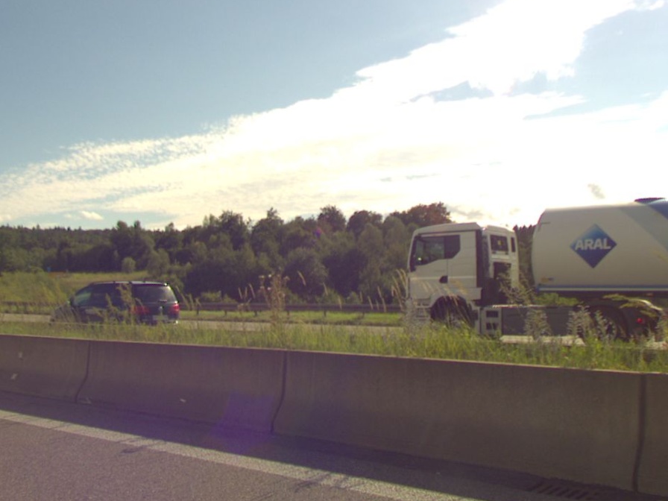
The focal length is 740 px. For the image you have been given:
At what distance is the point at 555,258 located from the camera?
1785 cm

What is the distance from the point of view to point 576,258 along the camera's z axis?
19.0m

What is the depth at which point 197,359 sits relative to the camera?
338 inches

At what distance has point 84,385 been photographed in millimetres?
9683

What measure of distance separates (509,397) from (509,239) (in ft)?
40.2

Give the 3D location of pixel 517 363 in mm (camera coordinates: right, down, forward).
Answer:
(1631, 988, 6825)

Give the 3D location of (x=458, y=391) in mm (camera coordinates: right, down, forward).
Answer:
(1071, 1206, 6599)

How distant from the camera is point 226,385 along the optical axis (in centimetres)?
824

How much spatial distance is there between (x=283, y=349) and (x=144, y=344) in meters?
1.99

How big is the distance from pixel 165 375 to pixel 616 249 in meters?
11.4

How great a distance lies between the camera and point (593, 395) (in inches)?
235

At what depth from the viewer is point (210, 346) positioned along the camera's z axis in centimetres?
892

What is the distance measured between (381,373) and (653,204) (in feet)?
39.0

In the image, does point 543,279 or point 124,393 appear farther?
point 543,279

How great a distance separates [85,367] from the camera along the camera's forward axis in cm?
985

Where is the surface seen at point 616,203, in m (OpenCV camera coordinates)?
(6.39, -1.02, 17.77)

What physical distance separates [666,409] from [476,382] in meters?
1.49

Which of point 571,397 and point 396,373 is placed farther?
point 396,373

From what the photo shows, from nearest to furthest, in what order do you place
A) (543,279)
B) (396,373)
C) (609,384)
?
(609,384)
(396,373)
(543,279)

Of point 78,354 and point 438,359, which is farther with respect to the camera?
point 78,354

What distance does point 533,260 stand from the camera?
1785 cm

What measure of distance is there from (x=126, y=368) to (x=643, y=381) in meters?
6.11

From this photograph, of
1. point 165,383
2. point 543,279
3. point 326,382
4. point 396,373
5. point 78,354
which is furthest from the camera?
point 543,279
